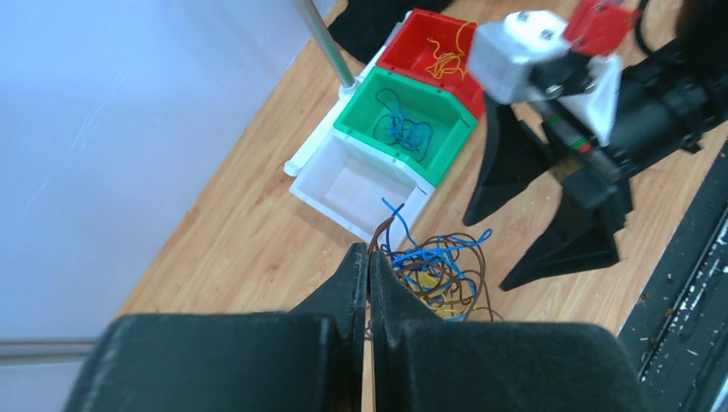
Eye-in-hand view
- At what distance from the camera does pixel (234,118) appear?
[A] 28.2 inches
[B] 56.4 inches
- [A]
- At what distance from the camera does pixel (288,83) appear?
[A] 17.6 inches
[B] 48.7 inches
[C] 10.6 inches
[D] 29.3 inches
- [D]
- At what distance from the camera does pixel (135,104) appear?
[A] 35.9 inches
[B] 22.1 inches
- [B]
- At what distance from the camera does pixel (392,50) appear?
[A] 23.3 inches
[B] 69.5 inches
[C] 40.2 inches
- [A]
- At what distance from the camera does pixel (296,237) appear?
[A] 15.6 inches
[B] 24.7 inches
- [B]
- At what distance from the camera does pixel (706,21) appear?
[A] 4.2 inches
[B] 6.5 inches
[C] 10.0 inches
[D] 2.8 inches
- [B]
